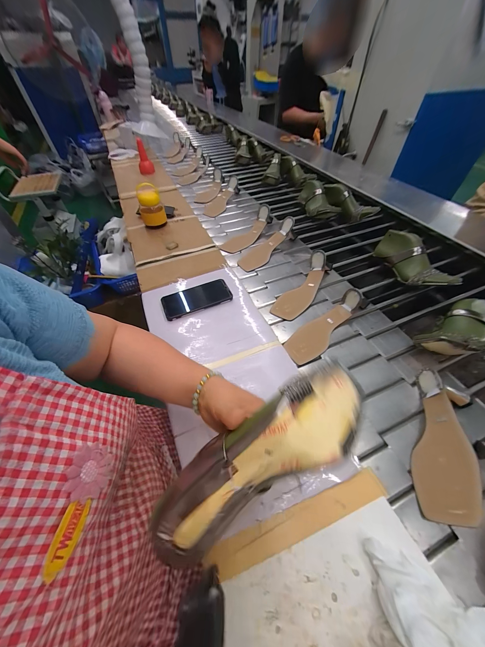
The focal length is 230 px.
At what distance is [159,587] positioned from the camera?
0.890 ft

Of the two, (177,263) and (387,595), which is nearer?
(387,595)

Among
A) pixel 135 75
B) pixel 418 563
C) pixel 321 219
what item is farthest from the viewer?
pixel 135 75

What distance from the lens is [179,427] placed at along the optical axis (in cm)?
38.2

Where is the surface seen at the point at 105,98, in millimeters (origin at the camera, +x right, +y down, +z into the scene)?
(-1022, -1683, 1703)

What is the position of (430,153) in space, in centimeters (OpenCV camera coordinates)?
(104.7, -94.6, 126.5)

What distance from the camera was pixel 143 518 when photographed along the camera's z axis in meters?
0.24

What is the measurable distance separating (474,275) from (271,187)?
87.1cm

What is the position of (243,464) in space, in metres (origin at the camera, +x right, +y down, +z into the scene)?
(0.001, 0.123, 0.199)

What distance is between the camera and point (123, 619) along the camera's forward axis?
20.8cm

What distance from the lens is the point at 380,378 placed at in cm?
47.2

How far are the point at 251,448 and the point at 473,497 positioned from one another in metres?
0.36

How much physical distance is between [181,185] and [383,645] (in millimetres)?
1418

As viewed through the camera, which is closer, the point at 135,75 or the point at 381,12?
the point at 135,75

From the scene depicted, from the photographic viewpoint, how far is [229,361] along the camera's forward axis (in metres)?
0.48

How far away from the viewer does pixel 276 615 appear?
247mm

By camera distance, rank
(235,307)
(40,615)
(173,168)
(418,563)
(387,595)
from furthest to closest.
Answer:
1. (173,168)
2. (235,307)
3. (418,563)
4. (387,595)
5. (40,615)

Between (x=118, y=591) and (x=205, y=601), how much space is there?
0.440 feet

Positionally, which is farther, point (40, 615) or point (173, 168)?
point (173, 168)

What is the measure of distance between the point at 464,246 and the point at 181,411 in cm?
97.5

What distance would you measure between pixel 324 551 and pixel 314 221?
935 millimetres

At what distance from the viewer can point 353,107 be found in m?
1.49

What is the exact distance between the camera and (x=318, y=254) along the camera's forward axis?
25.10 inches
